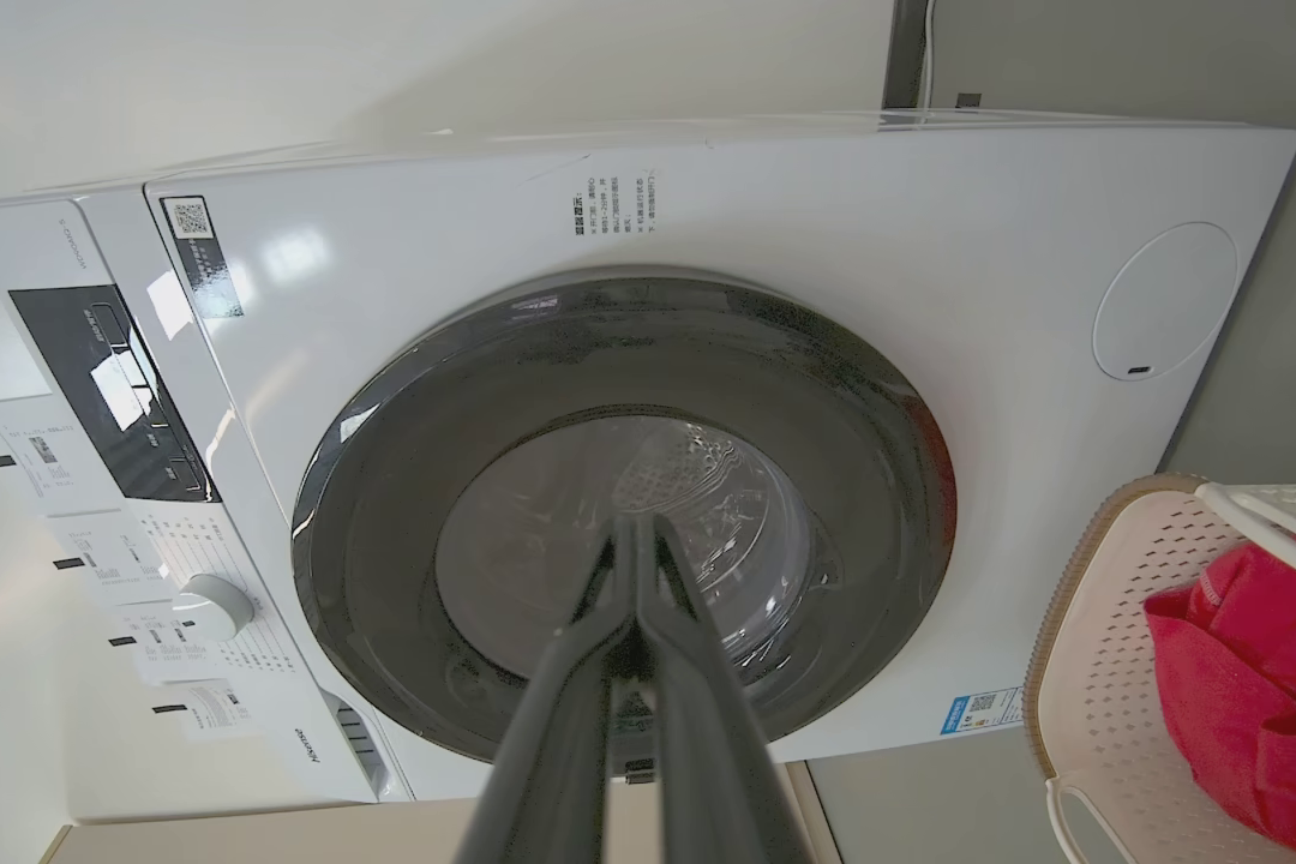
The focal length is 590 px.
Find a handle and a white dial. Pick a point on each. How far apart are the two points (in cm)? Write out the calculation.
Handle: at (1257, 517), depth ≈ 28.8 cm
White dial: at (211, 601), depth ≈ 47.9 cm
Offset across the image ≈ 67.1 cm
Depth offset = 47.9 - 28.8 = 19.1 cm
Distance = √(offset across the image² + depth offset²) = √(67.1² + 19.1²) = 69.8 cm
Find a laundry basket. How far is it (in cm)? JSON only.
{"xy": [1176, 517], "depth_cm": 39.8}
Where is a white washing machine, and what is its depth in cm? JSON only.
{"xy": [829, 334], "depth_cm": 35.1}
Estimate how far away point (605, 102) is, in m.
0.829
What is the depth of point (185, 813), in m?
1.564
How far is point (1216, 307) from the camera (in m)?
0.416
